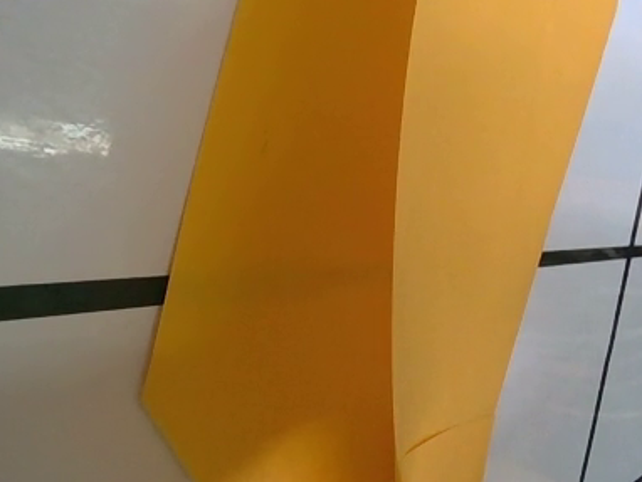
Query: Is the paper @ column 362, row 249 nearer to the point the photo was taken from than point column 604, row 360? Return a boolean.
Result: True
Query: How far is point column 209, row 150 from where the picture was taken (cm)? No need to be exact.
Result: About 9 cm
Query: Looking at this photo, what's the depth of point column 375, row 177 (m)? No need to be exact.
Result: About 0.09 m
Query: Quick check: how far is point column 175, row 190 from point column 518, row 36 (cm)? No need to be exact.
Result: About 7 cm
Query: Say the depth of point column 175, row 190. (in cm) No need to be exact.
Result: About 9 cm
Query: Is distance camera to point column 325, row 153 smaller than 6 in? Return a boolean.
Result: True
